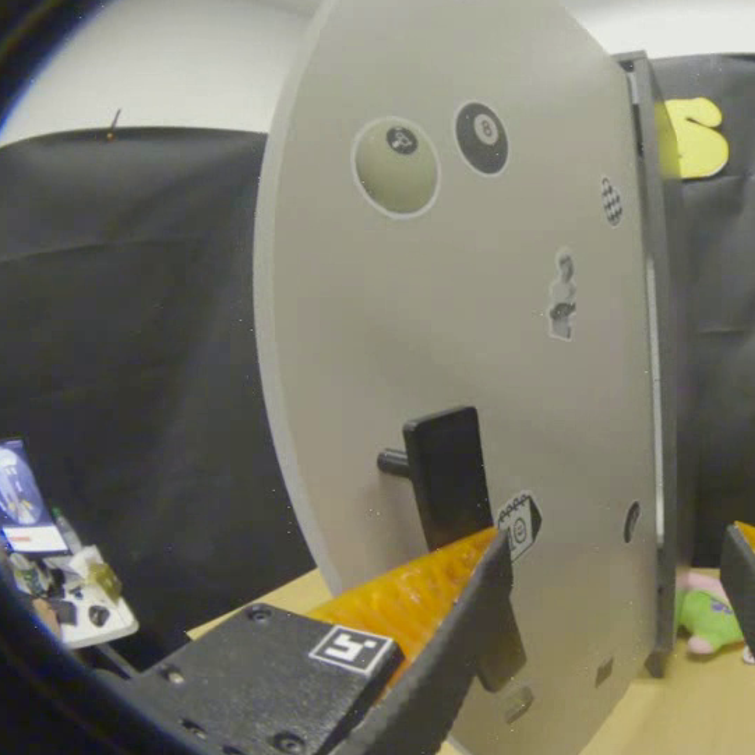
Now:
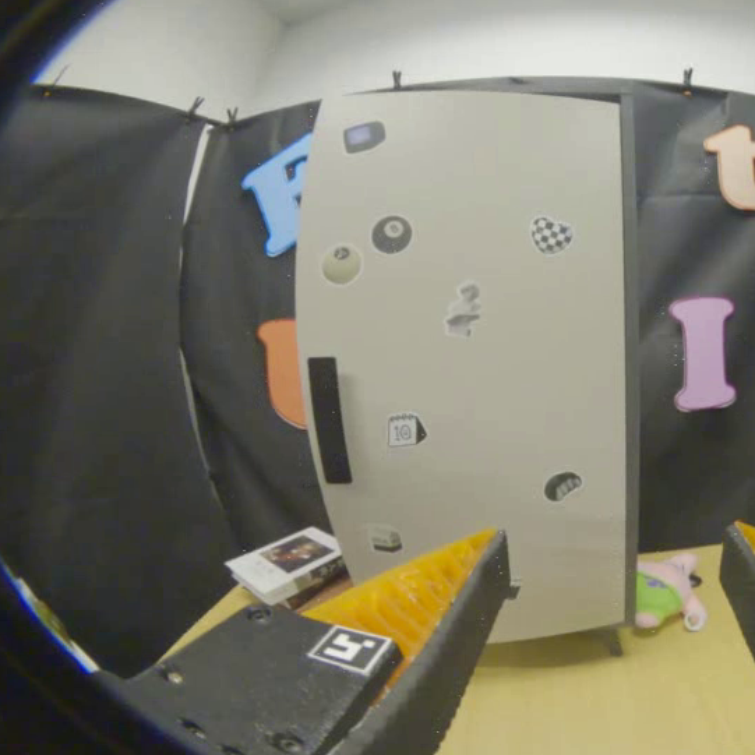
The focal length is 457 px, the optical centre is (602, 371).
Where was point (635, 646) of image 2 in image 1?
[685, 671]
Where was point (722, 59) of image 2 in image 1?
out of view
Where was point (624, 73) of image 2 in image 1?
[707, 49]
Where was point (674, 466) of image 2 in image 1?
out of view
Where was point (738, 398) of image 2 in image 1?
out of view
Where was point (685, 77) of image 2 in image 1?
out of view
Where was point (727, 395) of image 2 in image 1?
out of view
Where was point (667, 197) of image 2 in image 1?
out of view
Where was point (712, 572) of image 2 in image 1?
out of view
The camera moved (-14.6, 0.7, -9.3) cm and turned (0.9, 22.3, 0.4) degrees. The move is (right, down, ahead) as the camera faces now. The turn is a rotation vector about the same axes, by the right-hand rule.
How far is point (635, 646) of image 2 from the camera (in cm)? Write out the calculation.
Same point in image 1: (685, 671)
Lens distortion: too large to triangulate
Depth ≈ 64.4 cm
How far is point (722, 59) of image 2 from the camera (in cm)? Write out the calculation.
Same point in image 1: out of view, so can't triangulate
Depth ≈ 103.8 cm
